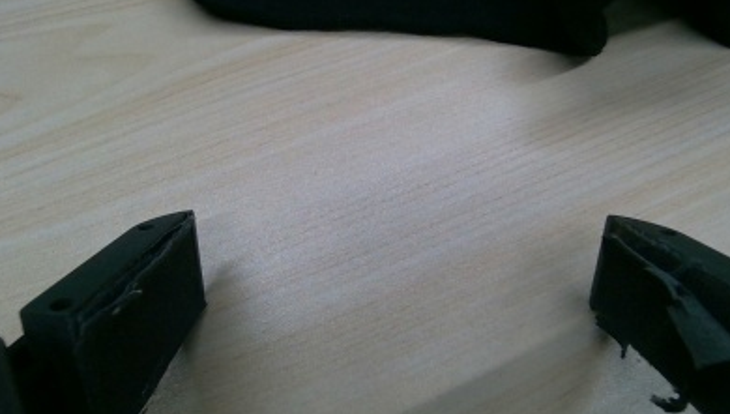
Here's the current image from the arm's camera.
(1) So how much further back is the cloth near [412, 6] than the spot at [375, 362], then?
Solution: 4.9 cm
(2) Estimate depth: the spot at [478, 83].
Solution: 12.8 cm
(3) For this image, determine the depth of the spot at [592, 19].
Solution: 12.2 cm
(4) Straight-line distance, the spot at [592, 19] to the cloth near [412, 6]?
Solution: 5.7 cm
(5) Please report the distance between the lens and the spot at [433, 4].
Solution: 14.1 cm
